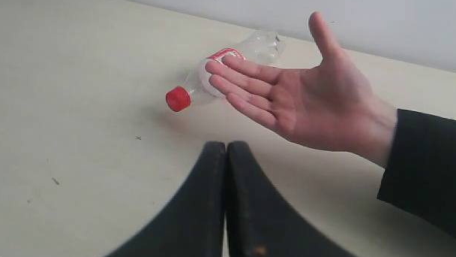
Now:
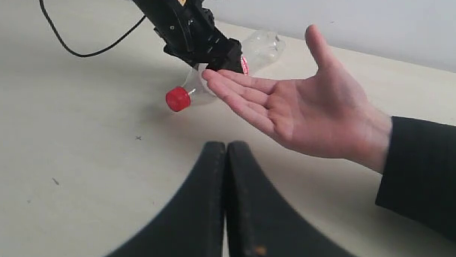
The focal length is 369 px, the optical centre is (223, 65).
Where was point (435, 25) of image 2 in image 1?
[435, 25]
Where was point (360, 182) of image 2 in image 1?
[361, 183]
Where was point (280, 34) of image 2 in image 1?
[281, 35]
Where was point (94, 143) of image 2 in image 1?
[94, 144]
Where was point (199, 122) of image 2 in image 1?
[199, 123]
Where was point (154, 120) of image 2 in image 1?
[154, 120]
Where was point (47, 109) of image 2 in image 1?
[47, 109]
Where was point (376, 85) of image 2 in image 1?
[376, 85]
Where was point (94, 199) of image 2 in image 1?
[94, 200]
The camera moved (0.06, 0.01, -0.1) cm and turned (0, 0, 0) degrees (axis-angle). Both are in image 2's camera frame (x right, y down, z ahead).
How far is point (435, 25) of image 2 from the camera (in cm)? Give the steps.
Same point in image 1: (435, 25)
Lens distortion: small
Corrected for the turn = (435, 25) rotated by (0, 0, 0) degrees = (435, 25)
Disparity in x = 435 - 435 = 0 px, too small to triangulate
Depth by eye: about 64.1 cm
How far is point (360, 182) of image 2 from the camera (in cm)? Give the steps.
Same point in image 1: (361, 183)
Lens distortion: small
Corrected for the turn = (361, 183) rotated by (0, 0, 0) degrees = (361, 183)
Disparity in x = 361 - 360 = 1 px, too small to triangulate
Depth by eye: about 43.1 cm
